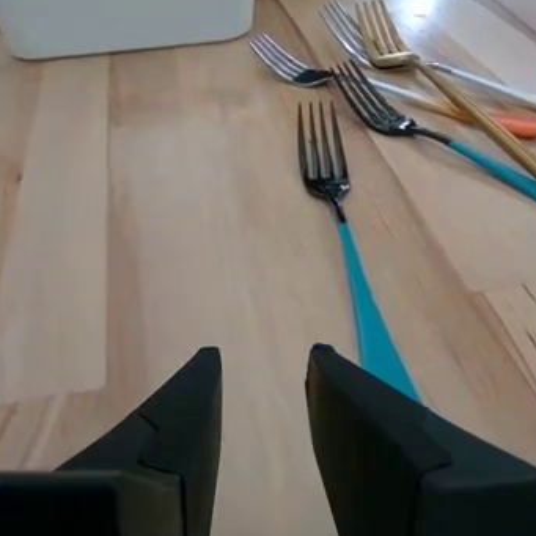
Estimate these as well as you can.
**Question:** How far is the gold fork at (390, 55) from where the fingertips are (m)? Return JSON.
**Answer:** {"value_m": 0.278}

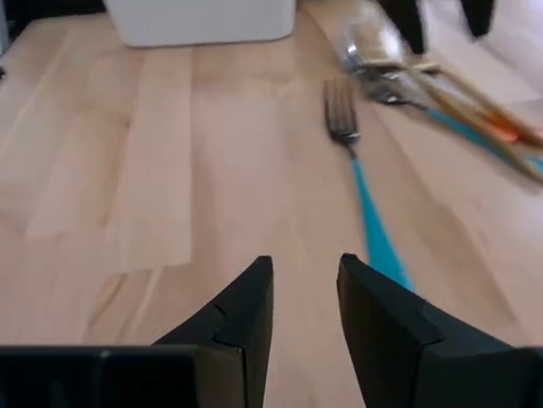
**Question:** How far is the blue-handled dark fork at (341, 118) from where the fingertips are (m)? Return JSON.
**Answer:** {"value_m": 0.183}

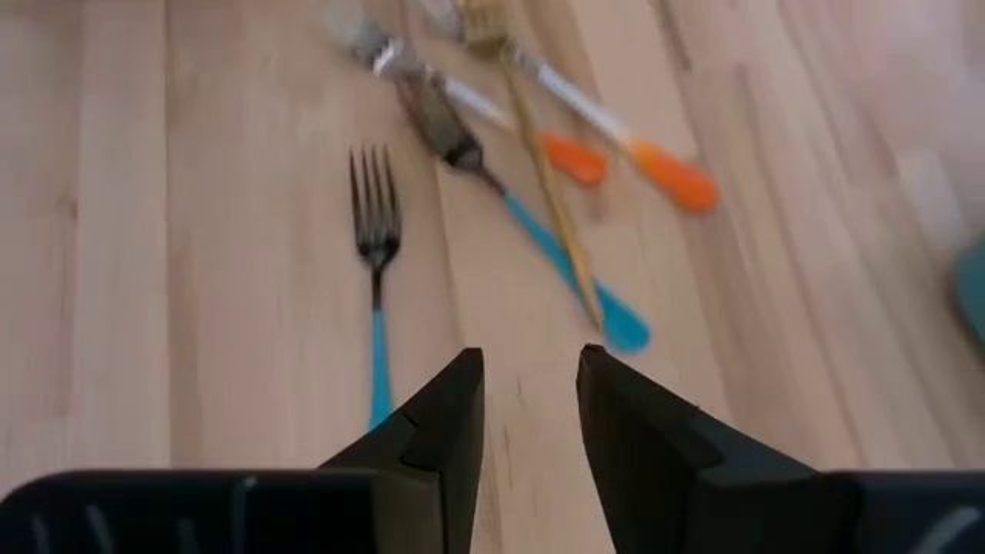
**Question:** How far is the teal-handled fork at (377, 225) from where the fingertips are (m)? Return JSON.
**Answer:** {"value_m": 0.160}

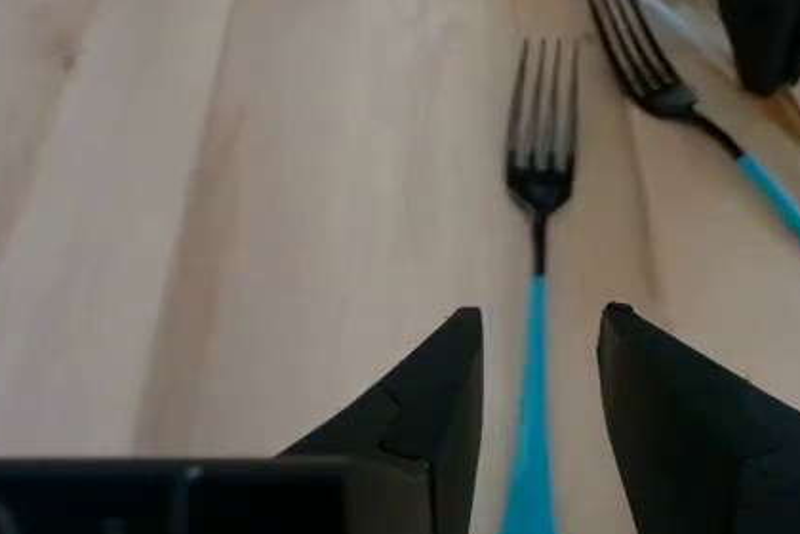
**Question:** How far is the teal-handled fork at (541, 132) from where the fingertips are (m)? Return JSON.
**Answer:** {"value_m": 0.106}

